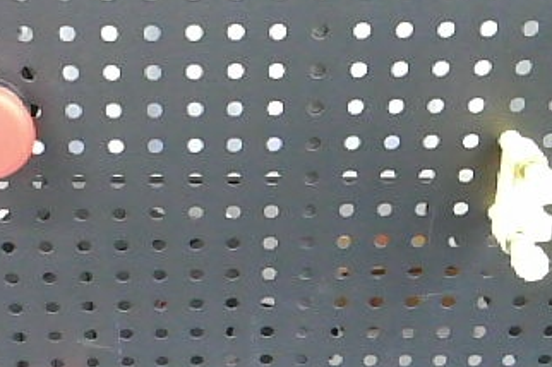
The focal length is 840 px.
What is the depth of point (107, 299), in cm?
37.2
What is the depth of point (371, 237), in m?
0.359
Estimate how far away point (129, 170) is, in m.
0.344
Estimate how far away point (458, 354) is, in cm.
38.9
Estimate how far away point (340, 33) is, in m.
0.319
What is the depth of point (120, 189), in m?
0.348
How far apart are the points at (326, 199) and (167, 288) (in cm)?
8.1
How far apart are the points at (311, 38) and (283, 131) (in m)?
0.039
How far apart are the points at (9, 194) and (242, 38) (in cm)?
11.5
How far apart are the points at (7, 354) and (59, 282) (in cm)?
4.7
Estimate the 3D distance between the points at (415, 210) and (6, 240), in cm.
17.2
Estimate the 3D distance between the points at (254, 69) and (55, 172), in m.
0.091
